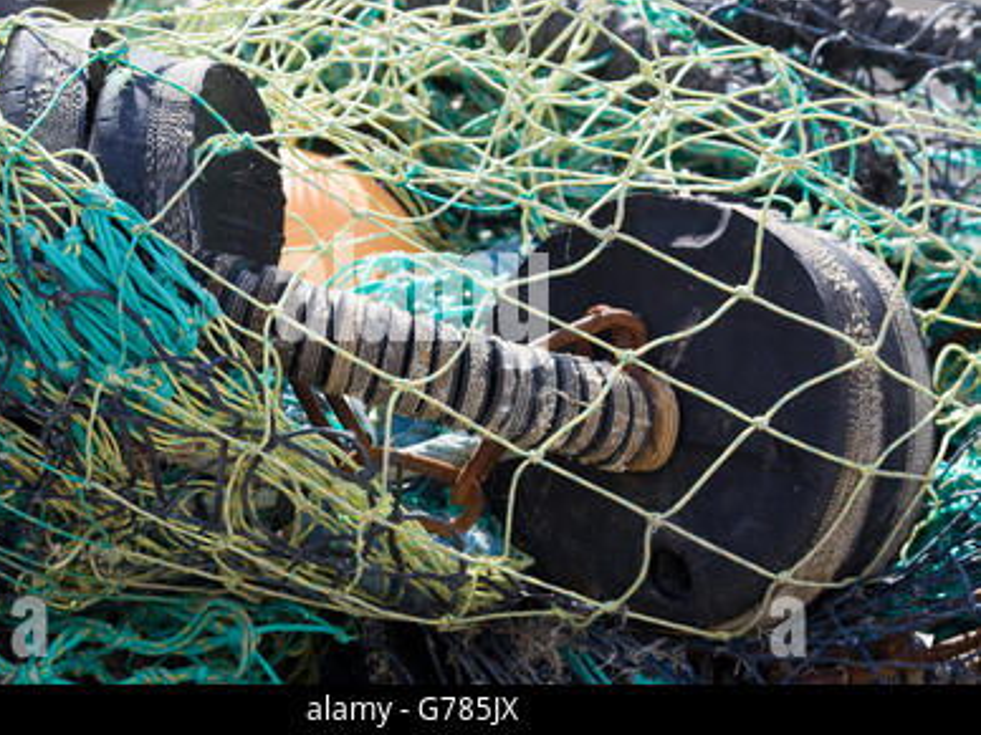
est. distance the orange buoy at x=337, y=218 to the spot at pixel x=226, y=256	32 centimeters
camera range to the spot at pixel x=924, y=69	221 centimeters
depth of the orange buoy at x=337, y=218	200 centimeters
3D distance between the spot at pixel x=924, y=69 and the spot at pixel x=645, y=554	68 centimeters
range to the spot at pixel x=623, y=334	182 centimeters
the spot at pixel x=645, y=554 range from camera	176 centimeters
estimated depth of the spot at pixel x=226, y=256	169 centimeters
